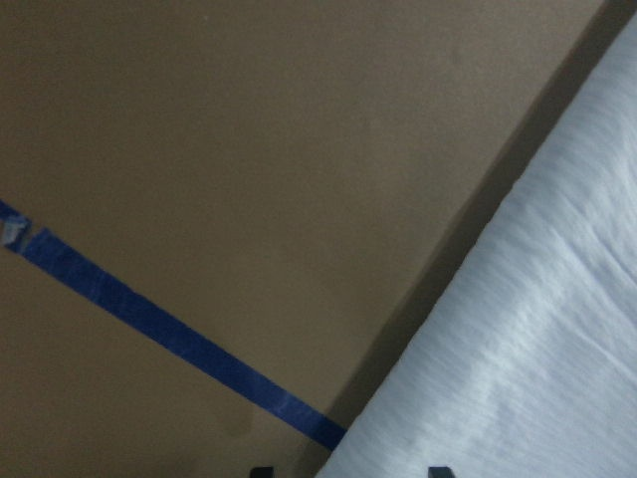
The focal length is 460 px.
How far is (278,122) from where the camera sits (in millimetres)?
136

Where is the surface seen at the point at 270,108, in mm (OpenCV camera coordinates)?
(-14, -39, 135)

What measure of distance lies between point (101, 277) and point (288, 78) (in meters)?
0.078

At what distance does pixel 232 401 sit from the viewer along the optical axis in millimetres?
153

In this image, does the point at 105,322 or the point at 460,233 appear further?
the point at 460,233

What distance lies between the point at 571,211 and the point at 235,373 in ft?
0.429

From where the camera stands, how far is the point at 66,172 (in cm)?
12.3

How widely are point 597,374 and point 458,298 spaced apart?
0.074m

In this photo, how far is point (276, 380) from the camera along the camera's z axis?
15.7 centimetres

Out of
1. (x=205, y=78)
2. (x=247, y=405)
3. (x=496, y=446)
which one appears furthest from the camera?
(x=496, y=446)

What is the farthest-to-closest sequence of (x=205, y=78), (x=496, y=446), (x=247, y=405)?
1. (x=496, y=446)
2. (x=247, y=405)
3. (x=205, y=78)

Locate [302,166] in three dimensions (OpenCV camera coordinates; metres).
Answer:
(-0.005, -0.023, 0.141)

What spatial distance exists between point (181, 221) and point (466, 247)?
9.9cm

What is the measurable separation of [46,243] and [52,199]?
0.012 meters

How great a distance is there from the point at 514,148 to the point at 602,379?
0.104 metres

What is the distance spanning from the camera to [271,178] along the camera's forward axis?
13.9 centimetres

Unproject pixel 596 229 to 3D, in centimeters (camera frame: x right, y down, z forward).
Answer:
(10.2, -0.5, 17.0)

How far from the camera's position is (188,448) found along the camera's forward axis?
0.152m

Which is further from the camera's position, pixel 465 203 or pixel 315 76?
pixel 465 203

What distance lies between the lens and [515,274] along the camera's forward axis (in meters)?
0.166

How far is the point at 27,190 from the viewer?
121 millimetres

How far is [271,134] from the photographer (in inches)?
5.36

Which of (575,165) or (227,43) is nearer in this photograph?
(227,43)
